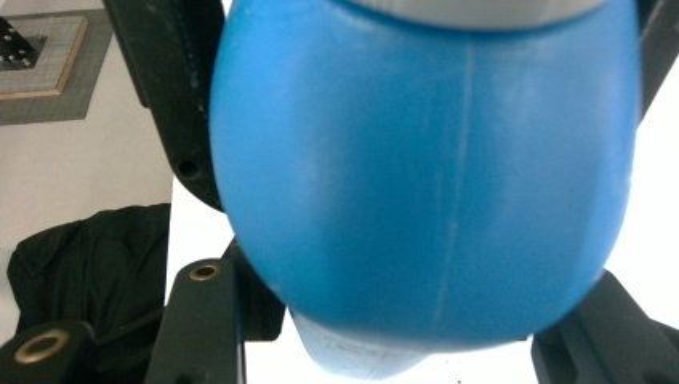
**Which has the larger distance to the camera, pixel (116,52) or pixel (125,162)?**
pixel (116,52)

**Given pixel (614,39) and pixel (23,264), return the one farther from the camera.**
pixel (23,264)

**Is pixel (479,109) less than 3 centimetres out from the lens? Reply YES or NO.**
NO

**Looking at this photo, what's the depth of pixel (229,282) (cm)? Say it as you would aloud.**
seven centimetres

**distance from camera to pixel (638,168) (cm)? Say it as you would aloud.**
twenty-eight centimetres

